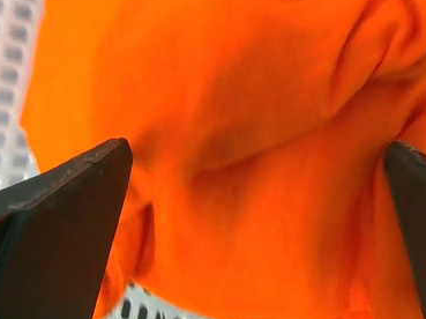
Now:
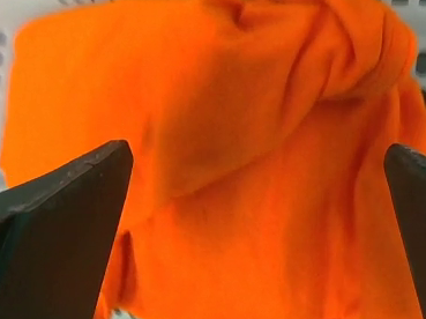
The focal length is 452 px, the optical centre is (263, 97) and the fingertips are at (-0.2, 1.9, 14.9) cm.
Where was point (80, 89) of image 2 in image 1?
[111, 50]
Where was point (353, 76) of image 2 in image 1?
[414, 54]
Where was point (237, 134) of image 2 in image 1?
[278, 109]
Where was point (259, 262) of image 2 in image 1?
[287, 247]
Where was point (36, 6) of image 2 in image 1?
out of view
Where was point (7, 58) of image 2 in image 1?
[36, 14]
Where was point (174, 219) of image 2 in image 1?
[202, 193]
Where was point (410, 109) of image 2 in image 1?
out of view
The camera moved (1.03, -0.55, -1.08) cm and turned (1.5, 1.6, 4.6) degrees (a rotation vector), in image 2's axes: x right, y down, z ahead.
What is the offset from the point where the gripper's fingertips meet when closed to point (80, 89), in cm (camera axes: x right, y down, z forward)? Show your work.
Match in image 1: (111, 50)
Lens distortion: small
Corrected for the turn = (111, 50) rotated by (-1.5, -1.6, -4.6) degrees = (94, 74)
Parallax in y = 74 − 89 = -15 px
Pixels from centre = 74 − 97 = -23 px
Depth = (focal length × move down − pixels from centre × move ahead) ÷ parallax = (452 × (-0.55) − (-23) × (-1.08)) ÷ (-15) = (-248.6 − 24.84) ÷ (-15) = -273.44 ÷ (-15) = 18.2 cm
Right of the camera = (x − centre x) × depth ÷ focal length = (80 − 263) × 18.2 ÷ 452 = -7.4 cm
Down from the camera = (y − centre y) × depth ÷ focal length = (89 − 97) × 18.2 ÷ 452 = -0.3 cm
From the fingertips = (right, down, depth) − fingertips = (-7.4, -0.3, 18.2) − (-0.2, 1.9, 14.9) = (-7.2, -2.2, 3.3) cm
Would the fingertips close on that exact spot? no
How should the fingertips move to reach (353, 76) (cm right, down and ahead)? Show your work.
Match in image 1: (414, 54)
Lens distortion: small
Corrected for the turn = (414, 54) rotated by (-1.5, -1.6, -4.6) degrees = (396, 55)
Parallax in x = 396 − 353 = 43 px
Pixels from centre = 396 − 263 = 133 px
Depth = (focal length × move right − pixels from centre × move ahead) ÷ parallax = (452 × 1.03 − 133 × (-1.08)) ÷ 43 = (465.56 − (-143.64)) ÷ 43 = 609.2 ÷ 43 = 14.2 cm
Right of the camera = (x − centre x) × depth ÷ focal length = (353 − 263) × 14.2 ÷ 452 = 2.8 cm
Down from the camera = (y − centre y) × depth ÷ focal length = (76 − 97) × 14.2 ÷ 452 = -0.7 cm
From the fingertips = (right, down, depth) − fingertips = (2.8, -0.7, 14.2) − (-0.2, 1.9, 14.9) = (3.0, -2.6, -0.7) cm
Would the fingertips close on that exact spot? no
